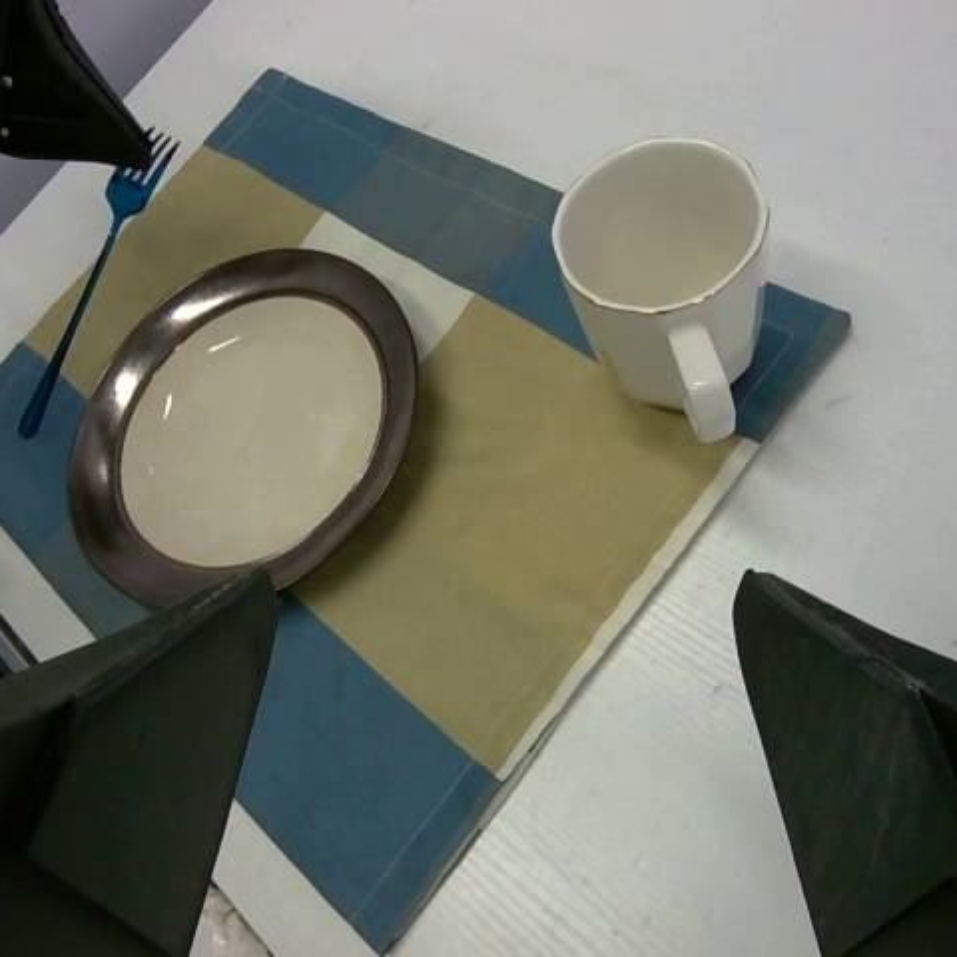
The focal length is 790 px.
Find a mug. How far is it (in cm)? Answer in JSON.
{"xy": [656, 250], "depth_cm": 35.2}
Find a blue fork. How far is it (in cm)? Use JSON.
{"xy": [86, 292], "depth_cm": 54.4}
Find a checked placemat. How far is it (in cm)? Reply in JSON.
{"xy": [527, 521], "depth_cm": 39.2}
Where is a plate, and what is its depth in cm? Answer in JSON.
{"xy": [248, 429], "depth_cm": 45.6}
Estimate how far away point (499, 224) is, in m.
0.469
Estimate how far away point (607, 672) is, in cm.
35.5
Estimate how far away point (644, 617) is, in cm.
35.9
